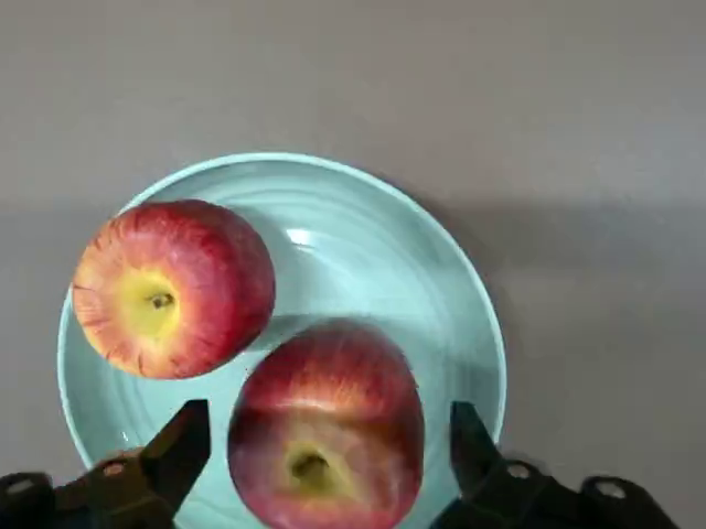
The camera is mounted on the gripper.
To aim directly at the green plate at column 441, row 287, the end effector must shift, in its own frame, up.
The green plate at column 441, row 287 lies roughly 6.9 centimeters from the fingertips.
